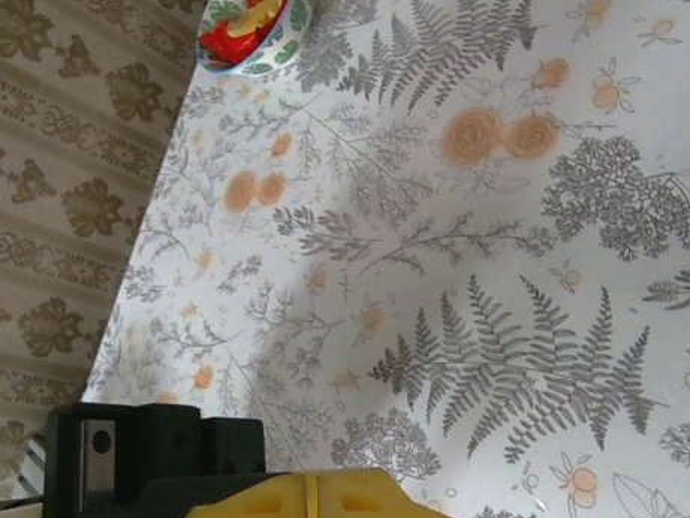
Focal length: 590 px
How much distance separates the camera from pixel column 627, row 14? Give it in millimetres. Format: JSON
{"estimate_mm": 337}

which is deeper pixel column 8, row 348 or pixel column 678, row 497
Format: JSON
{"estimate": "pixel column 8, row 348"}

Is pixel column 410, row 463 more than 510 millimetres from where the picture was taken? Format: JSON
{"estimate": false}

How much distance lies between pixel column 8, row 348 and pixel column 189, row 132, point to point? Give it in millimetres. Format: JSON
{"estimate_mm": 298}

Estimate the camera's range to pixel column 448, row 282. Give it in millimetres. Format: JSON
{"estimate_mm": 355}

